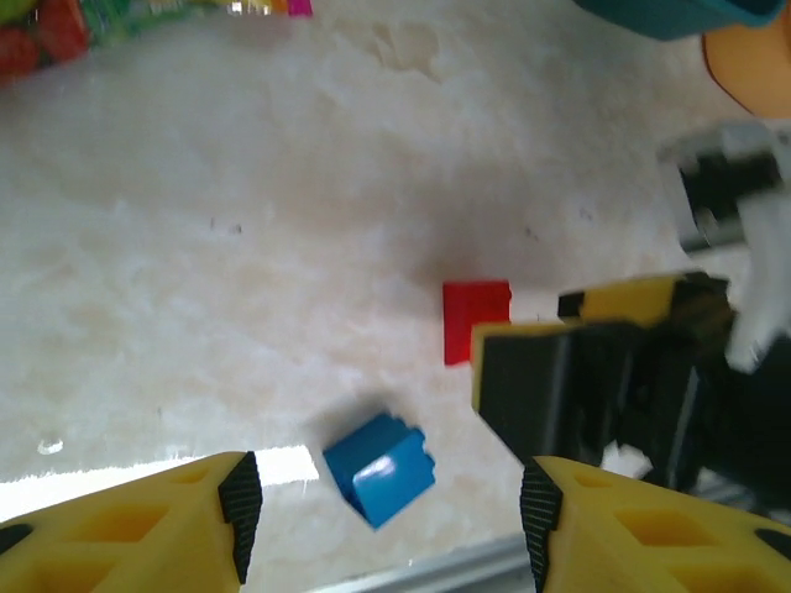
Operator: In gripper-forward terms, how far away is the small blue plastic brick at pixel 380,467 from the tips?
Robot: 9.5 centimeters.
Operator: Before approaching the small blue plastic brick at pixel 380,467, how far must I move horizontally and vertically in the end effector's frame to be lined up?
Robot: Left: 0.5 centimeters; down: 9.2 centimeters.
